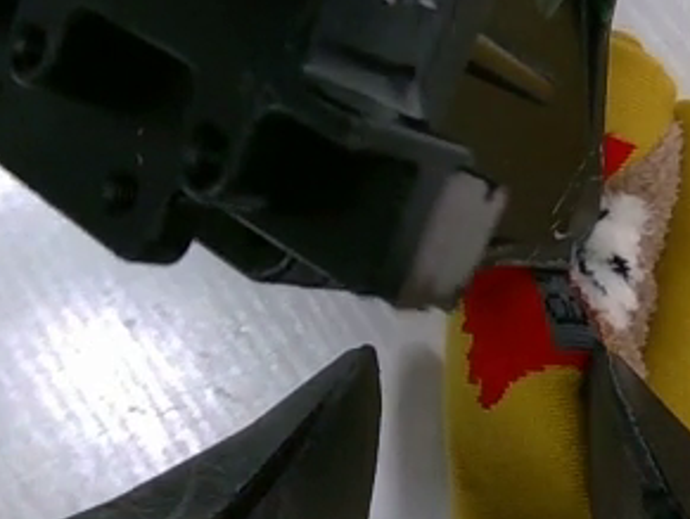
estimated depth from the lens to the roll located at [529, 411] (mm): 143
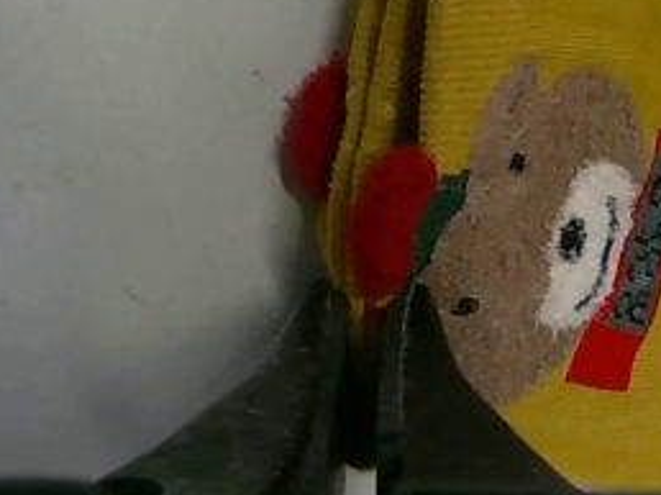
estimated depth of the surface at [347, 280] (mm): 140
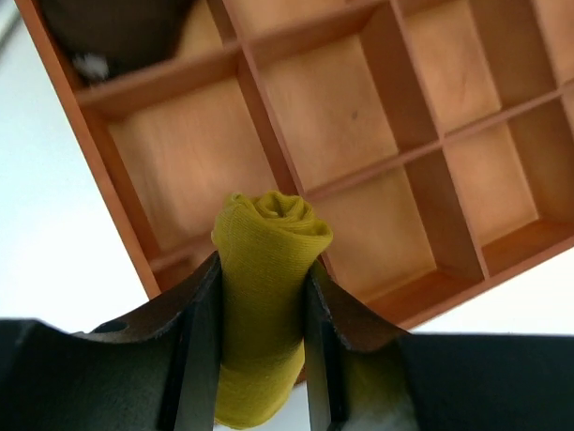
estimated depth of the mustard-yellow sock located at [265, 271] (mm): 115
